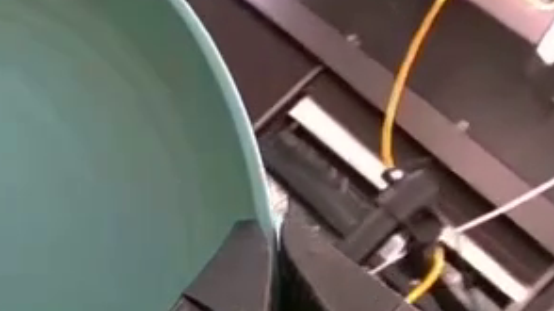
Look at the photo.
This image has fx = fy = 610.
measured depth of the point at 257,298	3 in
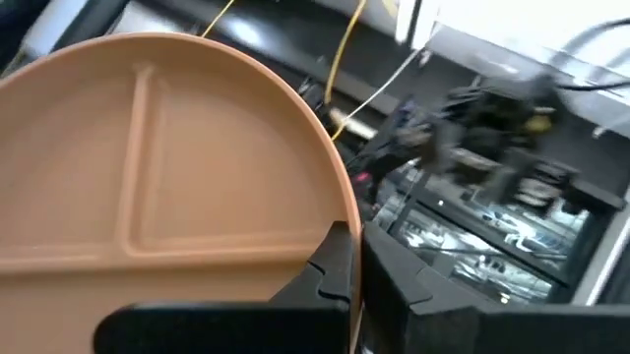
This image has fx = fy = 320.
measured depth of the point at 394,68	134 in
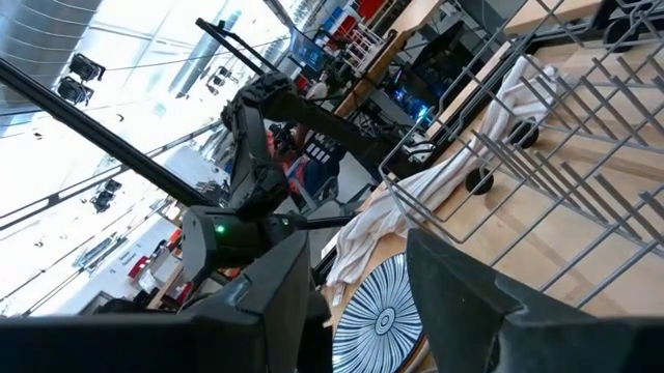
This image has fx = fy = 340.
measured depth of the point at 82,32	116 in
